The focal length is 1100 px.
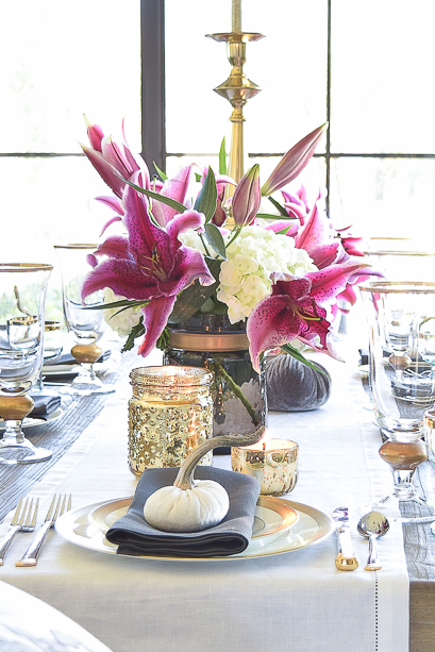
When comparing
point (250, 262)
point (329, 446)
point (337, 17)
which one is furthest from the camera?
point (337, 17)

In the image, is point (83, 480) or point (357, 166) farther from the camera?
point (357, 166)

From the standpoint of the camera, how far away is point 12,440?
1.56 meters

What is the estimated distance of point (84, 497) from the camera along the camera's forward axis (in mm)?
1270

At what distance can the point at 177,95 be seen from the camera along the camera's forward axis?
3.95m

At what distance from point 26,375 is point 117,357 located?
38.9 inches

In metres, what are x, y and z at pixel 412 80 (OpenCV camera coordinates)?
(0.68, -0.86, 3.91)

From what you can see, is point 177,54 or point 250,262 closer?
point 250,262

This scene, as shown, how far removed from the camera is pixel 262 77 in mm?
3963

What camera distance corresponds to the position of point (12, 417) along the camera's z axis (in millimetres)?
1508

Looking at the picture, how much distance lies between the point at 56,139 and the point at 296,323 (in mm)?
2906

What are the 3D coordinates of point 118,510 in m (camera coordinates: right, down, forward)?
(-0.10, 0.19, 1.15)

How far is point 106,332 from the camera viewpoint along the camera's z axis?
2.12 metres

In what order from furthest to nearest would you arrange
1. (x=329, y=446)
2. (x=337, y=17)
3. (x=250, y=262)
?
(x=337, y=17)
(x=329, y=446)
(x=250, y=262)

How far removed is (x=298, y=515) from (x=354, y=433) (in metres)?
0.55

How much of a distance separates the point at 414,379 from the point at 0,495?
19.8 inches

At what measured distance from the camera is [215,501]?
1030 mm

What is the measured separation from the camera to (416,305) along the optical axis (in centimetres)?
119

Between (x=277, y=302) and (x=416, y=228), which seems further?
(x=416, y=228)

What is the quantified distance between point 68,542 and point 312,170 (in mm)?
3000

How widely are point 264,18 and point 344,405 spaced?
92.3 inches

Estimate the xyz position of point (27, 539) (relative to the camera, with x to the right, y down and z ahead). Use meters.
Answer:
(-0.19, 0.21, 1.09)

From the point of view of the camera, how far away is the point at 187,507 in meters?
1.01
